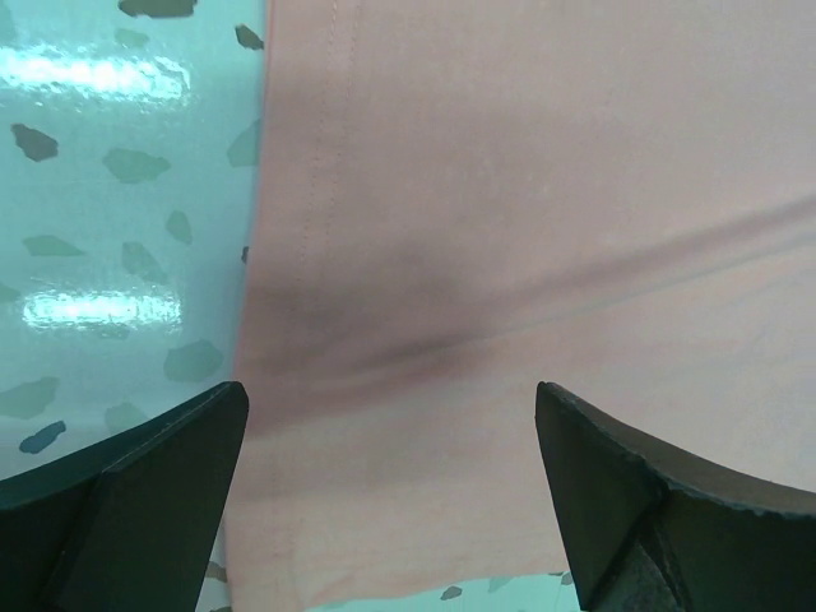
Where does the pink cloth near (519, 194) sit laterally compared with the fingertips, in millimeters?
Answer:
The TCP must translate sideways to align with the pink cloth near (519, 194), by 44 millimeters to the right.
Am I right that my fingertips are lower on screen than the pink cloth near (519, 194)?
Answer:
Yes.
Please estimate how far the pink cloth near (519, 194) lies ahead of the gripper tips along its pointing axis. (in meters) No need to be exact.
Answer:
Moving straight along its axis, the tool tip reaches the level of the pink cloth near (519, 194) after 0.06 meters.
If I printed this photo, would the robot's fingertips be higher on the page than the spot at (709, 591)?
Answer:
Yes.
